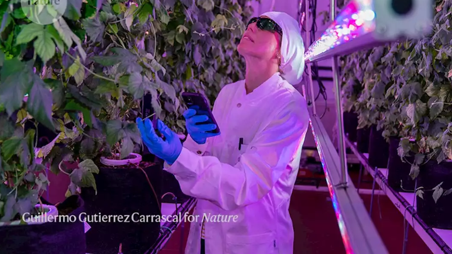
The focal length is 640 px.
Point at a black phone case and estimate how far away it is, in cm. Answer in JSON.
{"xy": [200, 108], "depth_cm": 196.1}
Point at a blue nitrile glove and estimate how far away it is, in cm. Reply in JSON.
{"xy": [158, 143], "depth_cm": 178.1}
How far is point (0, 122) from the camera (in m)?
1.477
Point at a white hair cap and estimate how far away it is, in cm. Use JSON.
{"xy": [290, 47], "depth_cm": 221.0}
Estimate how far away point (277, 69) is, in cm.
226.6
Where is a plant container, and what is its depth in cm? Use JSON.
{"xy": [444, 203], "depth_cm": 245.6}
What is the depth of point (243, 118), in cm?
215.7
